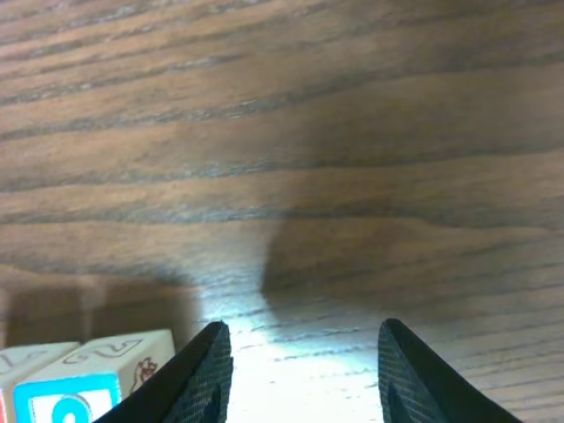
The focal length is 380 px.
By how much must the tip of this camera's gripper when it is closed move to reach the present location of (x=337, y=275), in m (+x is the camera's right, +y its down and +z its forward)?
(0.013, -0.015, 0.020)

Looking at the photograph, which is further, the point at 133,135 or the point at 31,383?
the point at 133,135

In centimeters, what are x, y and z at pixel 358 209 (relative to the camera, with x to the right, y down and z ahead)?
(2.3, -0.1, 11.3)

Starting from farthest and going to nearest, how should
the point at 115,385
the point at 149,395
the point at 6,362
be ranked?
1. the point at 6,362
2. the point at 115,385
3. the point at 149,395

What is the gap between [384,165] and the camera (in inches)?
4.38

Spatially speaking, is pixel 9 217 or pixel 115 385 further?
pixel 9 217

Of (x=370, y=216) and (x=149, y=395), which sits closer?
(x=149, y=395)

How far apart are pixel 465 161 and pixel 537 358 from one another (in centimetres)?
6.1

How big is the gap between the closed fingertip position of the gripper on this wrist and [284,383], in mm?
31

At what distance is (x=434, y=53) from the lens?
10.8 centimetres

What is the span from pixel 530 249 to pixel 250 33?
10.4cm

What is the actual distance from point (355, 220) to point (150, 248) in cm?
6.6

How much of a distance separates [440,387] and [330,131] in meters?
0.075

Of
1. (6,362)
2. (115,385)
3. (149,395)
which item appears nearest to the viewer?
(149,395)

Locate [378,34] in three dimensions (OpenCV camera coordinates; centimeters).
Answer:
(2.9, -5.2, 11.0)

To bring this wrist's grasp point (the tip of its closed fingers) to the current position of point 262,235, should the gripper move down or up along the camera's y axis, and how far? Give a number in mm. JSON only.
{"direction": "up", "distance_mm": 27}

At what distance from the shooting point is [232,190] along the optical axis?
4.71 inches

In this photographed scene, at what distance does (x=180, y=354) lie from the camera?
0.078 meters

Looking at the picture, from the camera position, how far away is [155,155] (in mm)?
123

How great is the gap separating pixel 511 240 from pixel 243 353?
0.286ft

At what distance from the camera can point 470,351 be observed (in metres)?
0.109

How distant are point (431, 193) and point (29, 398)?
0.120 m

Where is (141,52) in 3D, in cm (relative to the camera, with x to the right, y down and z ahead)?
(-4.5, -5.1, 12.3)

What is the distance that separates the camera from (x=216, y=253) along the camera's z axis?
4.77 inches

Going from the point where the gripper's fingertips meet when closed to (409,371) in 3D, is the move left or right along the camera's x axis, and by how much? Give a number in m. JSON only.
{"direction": "right", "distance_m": 0.019}

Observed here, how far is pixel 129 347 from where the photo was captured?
11.3 centimetres

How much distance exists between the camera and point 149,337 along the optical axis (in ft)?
0.392
